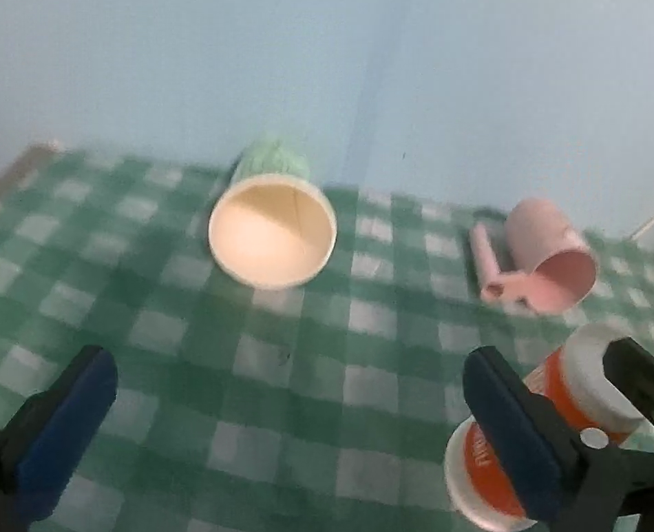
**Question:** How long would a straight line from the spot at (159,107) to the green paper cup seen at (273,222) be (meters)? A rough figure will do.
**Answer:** 0.17

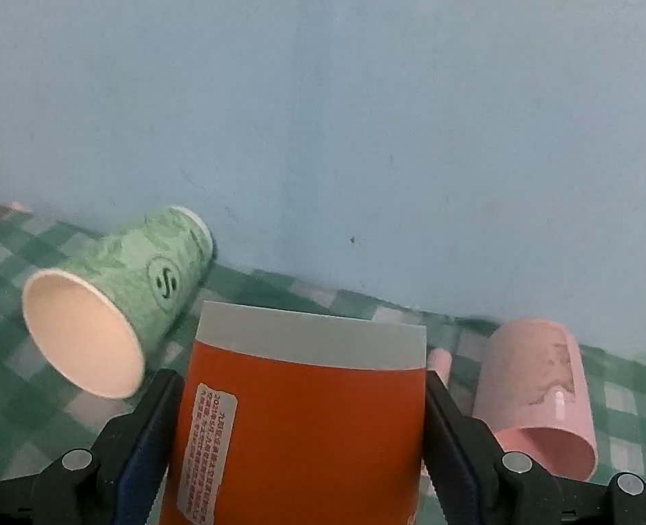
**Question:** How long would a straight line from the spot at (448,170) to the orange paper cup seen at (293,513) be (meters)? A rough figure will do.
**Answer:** 0.24

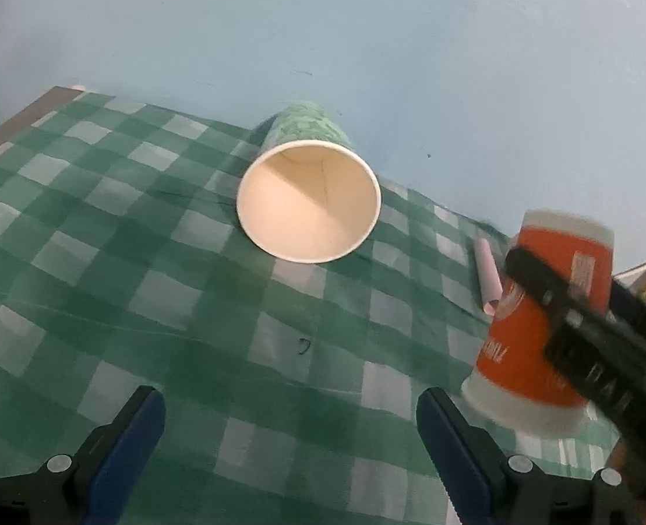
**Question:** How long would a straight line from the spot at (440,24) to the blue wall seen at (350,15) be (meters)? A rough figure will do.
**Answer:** 0.08

